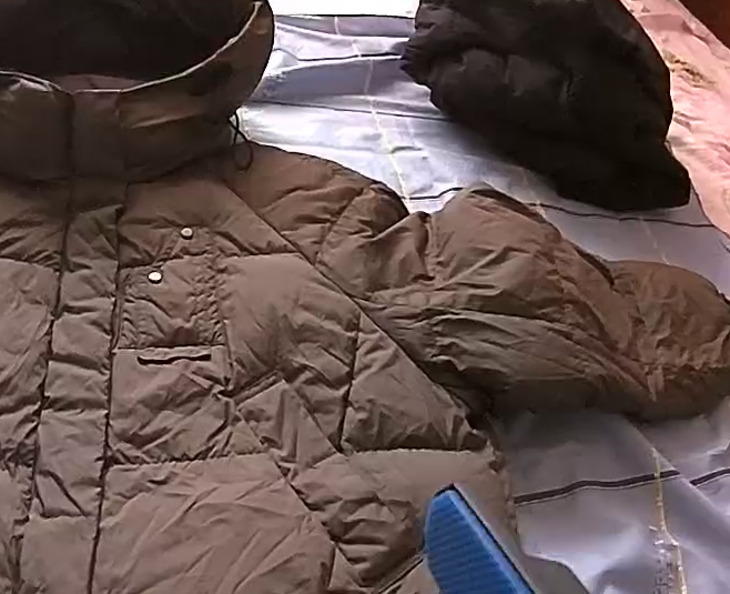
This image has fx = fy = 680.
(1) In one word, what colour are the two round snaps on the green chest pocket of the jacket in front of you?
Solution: Silver (the pocket is brown, not green)
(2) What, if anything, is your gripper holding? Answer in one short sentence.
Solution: Your gripper doesn't appear to be holding anything; its blue tip is just over the jacket.
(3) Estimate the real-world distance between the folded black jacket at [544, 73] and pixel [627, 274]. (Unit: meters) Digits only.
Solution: 0.261
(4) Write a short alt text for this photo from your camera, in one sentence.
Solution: A brown puffer jacket is spread out on a pale striped cloth, with a dark bundle of fabric beside it.
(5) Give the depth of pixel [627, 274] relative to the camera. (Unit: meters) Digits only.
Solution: 0.738
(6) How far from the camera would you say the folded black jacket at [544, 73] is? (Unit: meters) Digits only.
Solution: 0.805
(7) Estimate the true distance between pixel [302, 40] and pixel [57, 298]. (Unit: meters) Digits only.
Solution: 0.598
